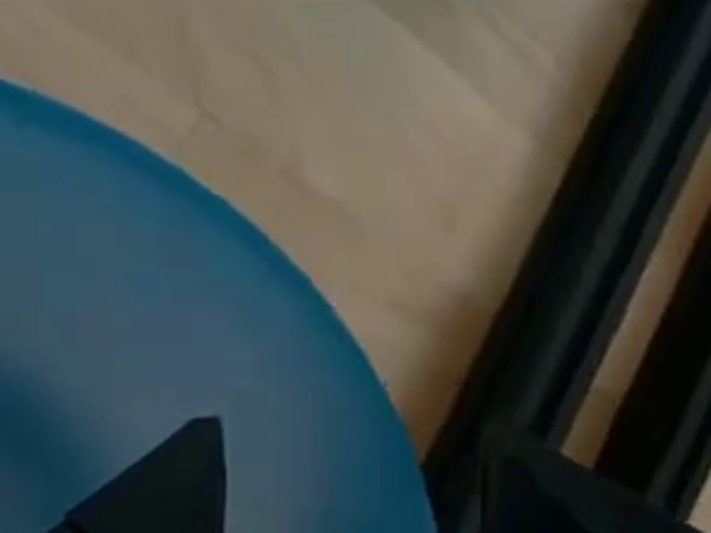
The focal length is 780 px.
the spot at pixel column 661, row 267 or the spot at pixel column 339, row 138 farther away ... The spot at pixel column 661, row 267
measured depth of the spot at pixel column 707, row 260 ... 24.2 cm
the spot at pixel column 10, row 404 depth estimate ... 14.8 cm
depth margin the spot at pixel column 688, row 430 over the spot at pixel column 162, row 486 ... 15.3 cm
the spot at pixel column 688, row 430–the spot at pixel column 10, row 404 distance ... 18.5 cm
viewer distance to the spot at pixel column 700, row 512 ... 25.2 cm
